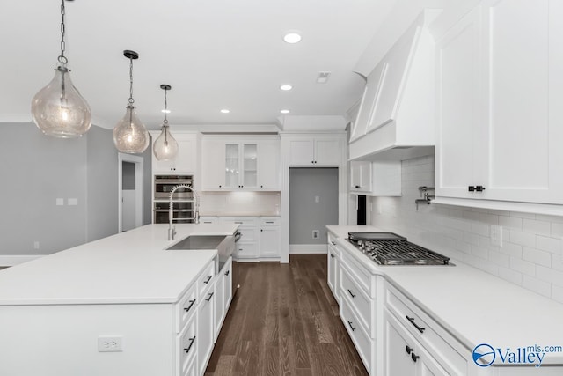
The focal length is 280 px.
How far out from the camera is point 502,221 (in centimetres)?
158

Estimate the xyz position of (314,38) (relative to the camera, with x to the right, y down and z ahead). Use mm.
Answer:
(269, -1219, 2266)

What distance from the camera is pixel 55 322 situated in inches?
51.8

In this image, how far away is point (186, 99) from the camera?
3846mm

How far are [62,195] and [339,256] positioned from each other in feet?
15.7

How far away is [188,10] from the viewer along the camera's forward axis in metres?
1.89

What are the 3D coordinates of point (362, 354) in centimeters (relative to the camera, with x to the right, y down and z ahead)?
(61, 125, 210)

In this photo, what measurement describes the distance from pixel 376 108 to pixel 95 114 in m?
4.58

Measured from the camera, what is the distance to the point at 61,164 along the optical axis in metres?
4.79

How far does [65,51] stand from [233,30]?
1570 mm

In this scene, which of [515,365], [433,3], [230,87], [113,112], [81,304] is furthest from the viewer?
[113,112]

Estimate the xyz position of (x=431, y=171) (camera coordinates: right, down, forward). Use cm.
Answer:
(124, -14, 230)

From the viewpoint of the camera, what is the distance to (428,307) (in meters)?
1.20

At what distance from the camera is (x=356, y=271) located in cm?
223

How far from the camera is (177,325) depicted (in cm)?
136

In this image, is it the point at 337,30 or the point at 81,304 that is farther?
the point at 337,30

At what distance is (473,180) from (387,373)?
4.15ft

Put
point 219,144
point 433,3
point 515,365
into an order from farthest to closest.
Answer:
point 219,144 > point 433,3 > point 515,365

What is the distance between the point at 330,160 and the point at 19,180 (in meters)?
5.40

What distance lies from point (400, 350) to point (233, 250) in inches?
83.4

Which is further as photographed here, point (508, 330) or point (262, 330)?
point (262, 330)

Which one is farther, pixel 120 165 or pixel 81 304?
pixel 120 165

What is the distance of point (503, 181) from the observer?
1.19 m
